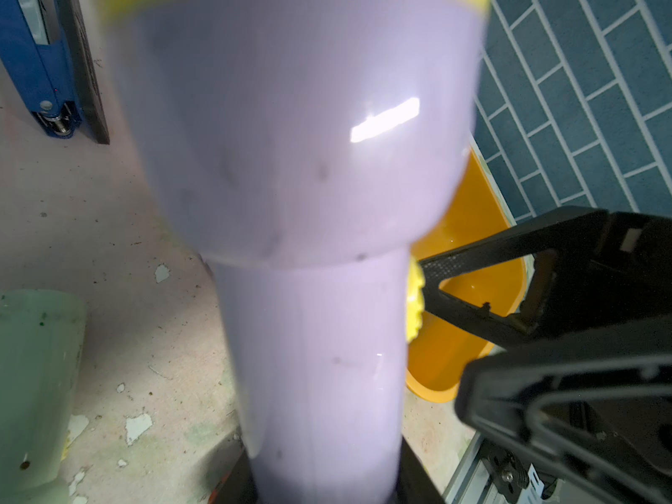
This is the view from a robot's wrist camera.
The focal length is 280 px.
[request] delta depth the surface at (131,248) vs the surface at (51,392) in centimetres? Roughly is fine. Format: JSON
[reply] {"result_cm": 6}
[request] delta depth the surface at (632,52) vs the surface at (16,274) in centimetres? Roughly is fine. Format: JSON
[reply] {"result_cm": 24}
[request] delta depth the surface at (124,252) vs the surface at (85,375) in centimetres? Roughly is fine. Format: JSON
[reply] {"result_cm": 3}
